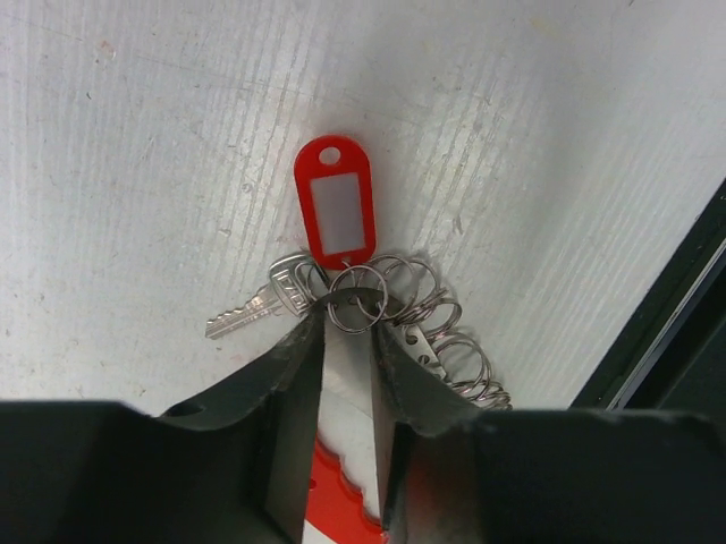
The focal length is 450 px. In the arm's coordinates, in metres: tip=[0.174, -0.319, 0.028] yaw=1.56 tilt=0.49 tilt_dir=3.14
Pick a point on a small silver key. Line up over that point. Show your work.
Small silver key: at (288, 291)
Spot straight below the gripper: (347, 314)
Gap right in the picture ≈ -0.020 m
Gap up in the picture ≈ 0.008 m
Picture right, in the arm's axes = (cos(yaw), sin(yaw)) = (cos(1.56), sin(1.56)) = (0.011, 1.000)
Picture up, in the arm's axes = (-sin(yaw), cos(yaw)) = (-1.000, 0.011)
Move = gap right × picture right + gap up × picture up = -0.020 × (0.011, 1.000) + 0.008 × (-1.000, 0.011) = (-0.008, -0.020) m
Target = tip + move = (0.174, -0.319) + (-0.008, -0.020) = (0.166, -0.339) m
Distance to move = √((-0.008)² + (-0.020)²) = 0.022 m
Lined up before the move (within 0.02 m)? 0.022 ≥ 0.02, so no
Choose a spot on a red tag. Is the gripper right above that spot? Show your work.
Red tag: at (331, 164)
Spot straight below the gripper: (347, 314)
Gap right in the picture ≈ -0.004 m
Gap up in the picture ≈ 0.053 m
Picture right, in the arm's axes = (cos(yaw), sin(yaw)) = (cos(1.56), sin(1.56)) = (0.011, 1.000)
Picture up, in the arm's axes = (-sin(yaw), cos(yaw)) = (-1.000, 0.011)
Move = gap right × picture right + gap up × picture up = -0.004 × (0.011, 1.000) + 0.053 × (-1.000, 0.011) = (-0.053, -0.003) m
Target = tip + move = (0.174, -0.319) + (-0.053, -0.003) = (0.121, -0.322) m
Distance to move = √((-0.053)² + (-0.003)²) = 0.053 m
Lined up (within 0.02 m)? 0.053 ≥ 0.02, so no
